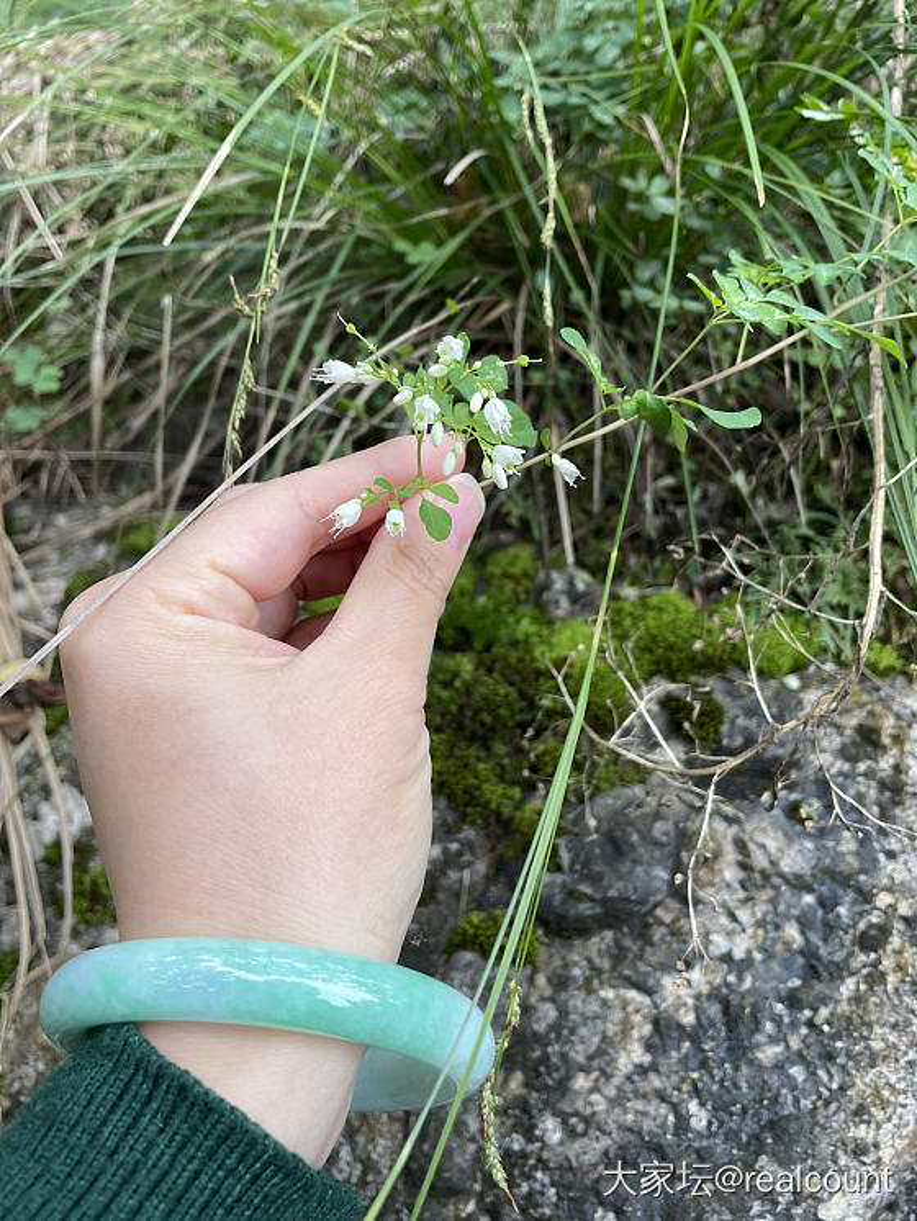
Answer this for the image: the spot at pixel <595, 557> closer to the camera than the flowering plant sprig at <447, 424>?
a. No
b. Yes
a. No
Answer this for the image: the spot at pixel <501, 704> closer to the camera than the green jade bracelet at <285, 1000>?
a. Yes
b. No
b. No
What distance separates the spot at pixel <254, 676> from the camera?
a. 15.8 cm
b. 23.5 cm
b. 23.5 cm
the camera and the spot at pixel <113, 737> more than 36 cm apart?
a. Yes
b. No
b. No
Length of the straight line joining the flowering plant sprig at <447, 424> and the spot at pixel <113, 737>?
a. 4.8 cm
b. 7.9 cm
b. 7.9 cm
